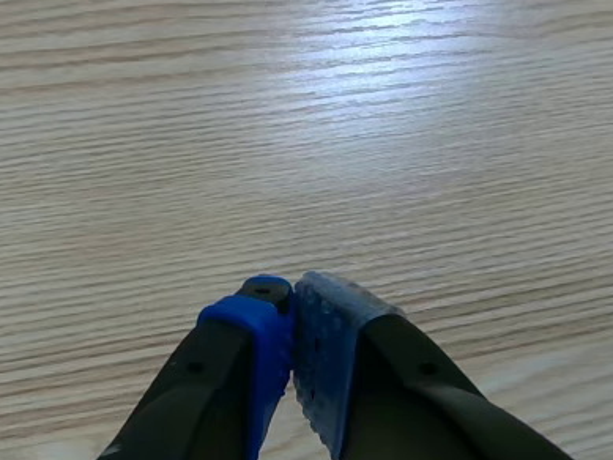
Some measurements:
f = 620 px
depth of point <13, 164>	150 millimetres
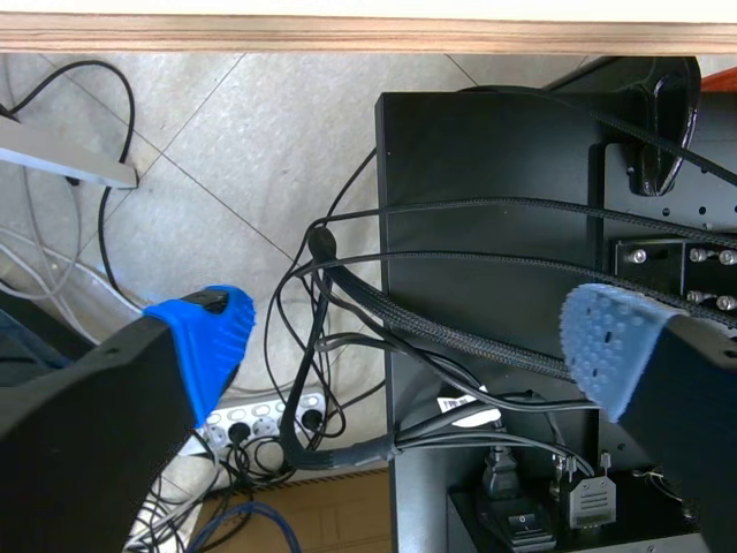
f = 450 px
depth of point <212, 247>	804 millimetres
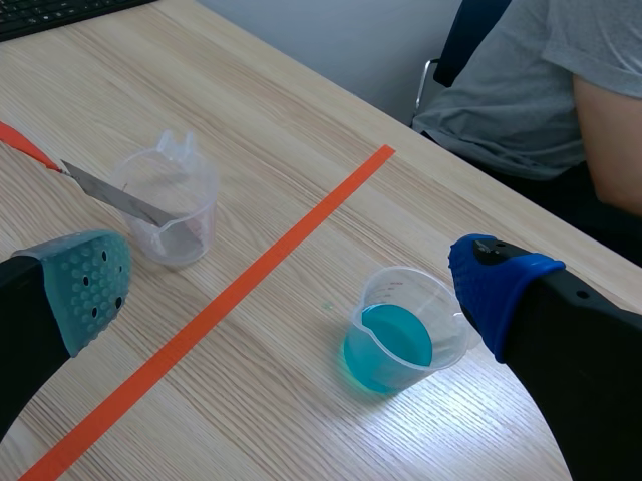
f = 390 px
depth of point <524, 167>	783 millimetres
